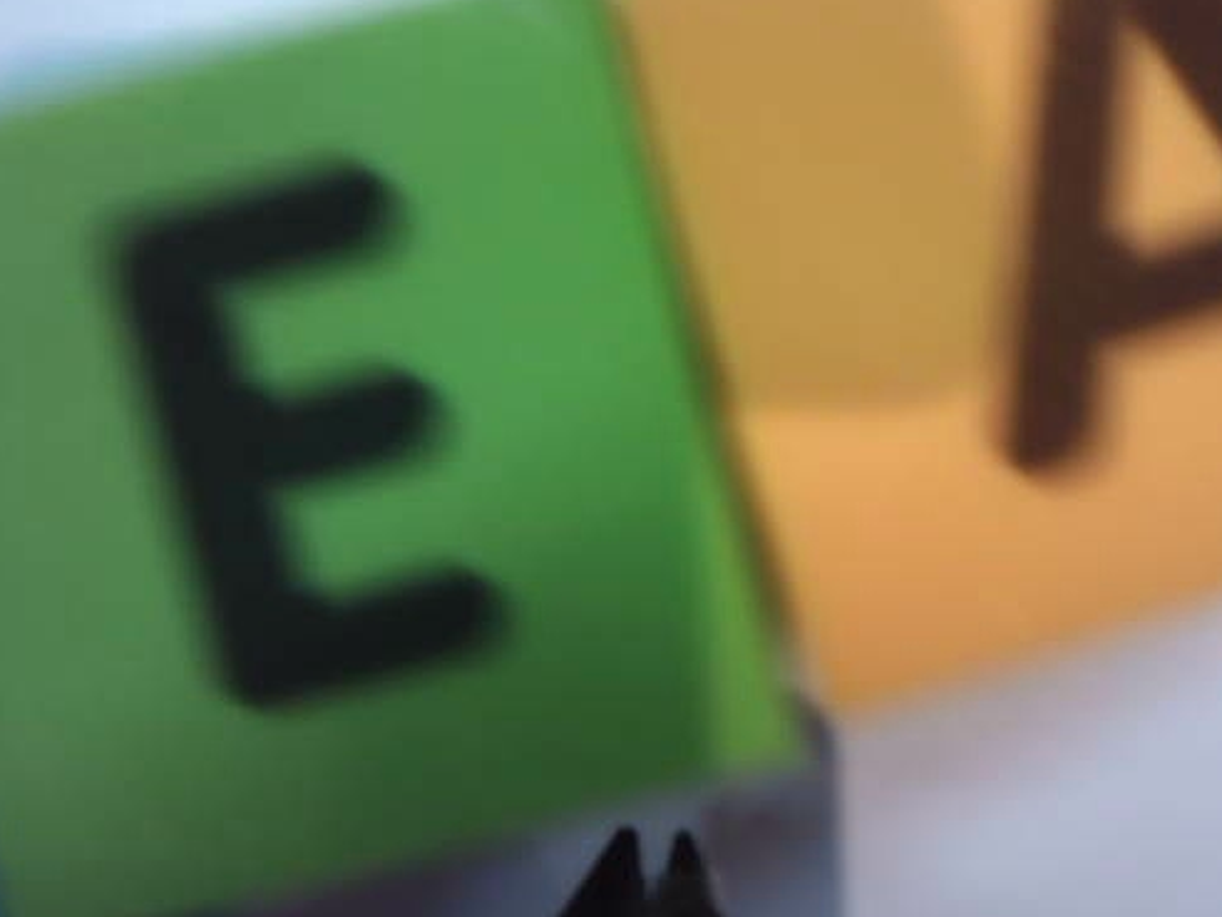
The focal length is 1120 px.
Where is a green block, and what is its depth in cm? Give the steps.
Position in the image: (356, 570)
Edge pixels: (198, 68), (405, 859)
Span in pixels = √((405 − 198)² + (859 − 68)²) = 818 px
Actual span ≈ 4.6 cm
Distance from the camera = focal length × actual span / span in pixels = 1120 × 4.6 / 818 = 6.3 cm
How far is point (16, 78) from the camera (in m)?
0.112
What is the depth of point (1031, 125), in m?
0.062
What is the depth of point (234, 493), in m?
0.063
